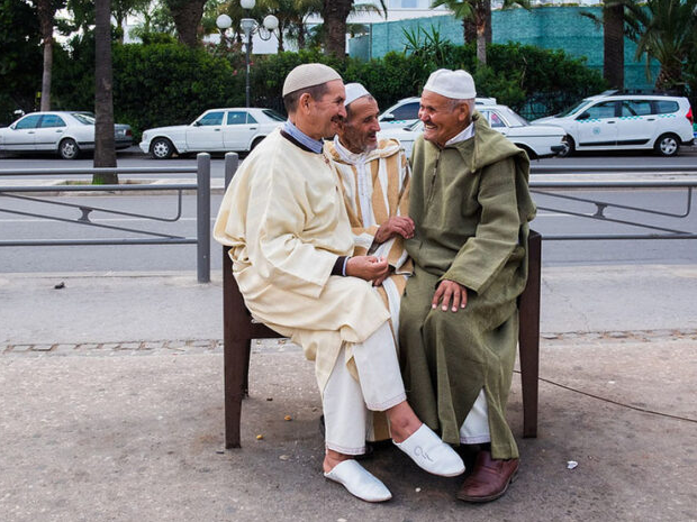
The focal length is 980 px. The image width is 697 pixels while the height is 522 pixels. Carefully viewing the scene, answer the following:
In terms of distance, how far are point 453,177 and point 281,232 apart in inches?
31.0

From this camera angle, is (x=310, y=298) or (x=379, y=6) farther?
(x=379, y=6)

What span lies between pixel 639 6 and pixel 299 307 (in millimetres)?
30285

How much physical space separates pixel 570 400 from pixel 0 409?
2680mm

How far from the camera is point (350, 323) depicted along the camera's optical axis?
11.9 feet

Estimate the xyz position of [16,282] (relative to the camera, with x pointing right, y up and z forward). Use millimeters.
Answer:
(-2613, -168, 7799)

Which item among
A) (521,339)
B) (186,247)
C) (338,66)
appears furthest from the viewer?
(338,66)

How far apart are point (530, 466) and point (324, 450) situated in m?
0.85

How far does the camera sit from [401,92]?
103 feet

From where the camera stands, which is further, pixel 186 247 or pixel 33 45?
pixel 33 45

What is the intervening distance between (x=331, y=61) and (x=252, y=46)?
2.50 metres

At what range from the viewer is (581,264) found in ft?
32.5

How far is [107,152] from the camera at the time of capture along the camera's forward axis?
19.7 m

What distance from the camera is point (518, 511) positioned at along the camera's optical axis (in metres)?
3.50

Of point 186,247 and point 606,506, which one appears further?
point 186,247

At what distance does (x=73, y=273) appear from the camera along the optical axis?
336 inches

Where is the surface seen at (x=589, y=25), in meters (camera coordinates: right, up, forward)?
(9.48, 9.28, 38.44)

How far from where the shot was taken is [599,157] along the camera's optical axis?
25.9 m

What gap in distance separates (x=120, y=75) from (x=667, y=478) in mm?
29555

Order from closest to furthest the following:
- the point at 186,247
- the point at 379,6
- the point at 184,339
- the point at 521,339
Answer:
the point at 521,339
the point at 184,339
the point at 186,247
the point at 379,6

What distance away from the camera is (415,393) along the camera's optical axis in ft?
12.5

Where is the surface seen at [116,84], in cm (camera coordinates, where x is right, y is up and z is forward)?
(-737, 560, 3139)

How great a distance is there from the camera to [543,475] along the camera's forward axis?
3812 millimetres
